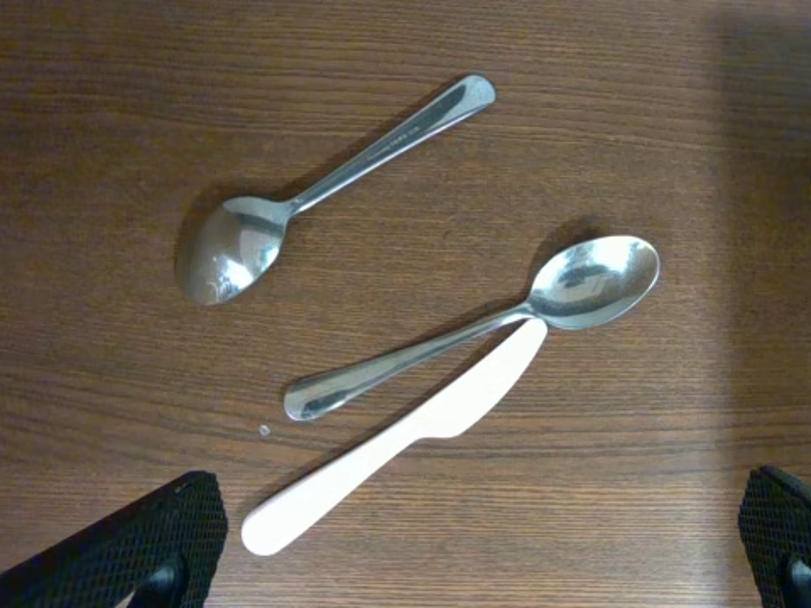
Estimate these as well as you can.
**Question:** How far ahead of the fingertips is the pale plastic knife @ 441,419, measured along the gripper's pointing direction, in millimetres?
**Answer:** Approximately 147 mm

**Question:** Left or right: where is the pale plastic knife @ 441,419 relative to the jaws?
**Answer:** Left

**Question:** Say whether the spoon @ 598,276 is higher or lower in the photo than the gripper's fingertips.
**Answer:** Higher

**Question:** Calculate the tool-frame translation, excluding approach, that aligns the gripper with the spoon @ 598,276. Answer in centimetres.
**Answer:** Right 5.7 cm, then down 3.7 cm

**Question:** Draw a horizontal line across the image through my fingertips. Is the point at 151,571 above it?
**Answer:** No

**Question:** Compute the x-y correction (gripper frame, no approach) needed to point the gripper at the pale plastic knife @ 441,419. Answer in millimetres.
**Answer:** Left 22 mm, then down 97 mm

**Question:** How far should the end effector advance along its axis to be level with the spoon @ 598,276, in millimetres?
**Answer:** Approximately 186 mm

